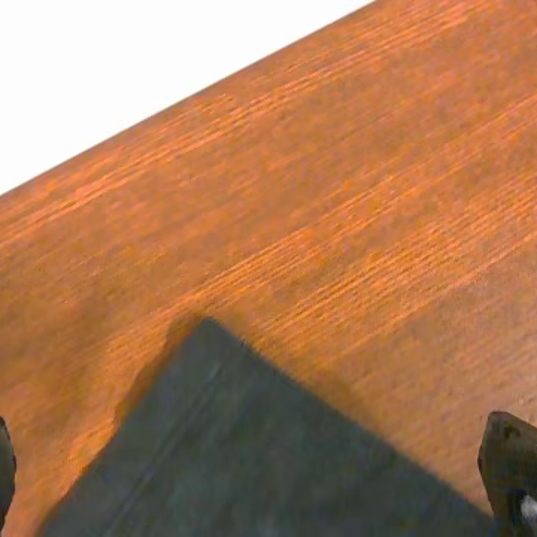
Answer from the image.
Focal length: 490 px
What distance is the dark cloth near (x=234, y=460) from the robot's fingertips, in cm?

11.3 centimetres

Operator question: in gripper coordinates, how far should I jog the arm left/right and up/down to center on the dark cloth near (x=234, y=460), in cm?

left: 0.6 centimetres / down: 8.6 centimetres

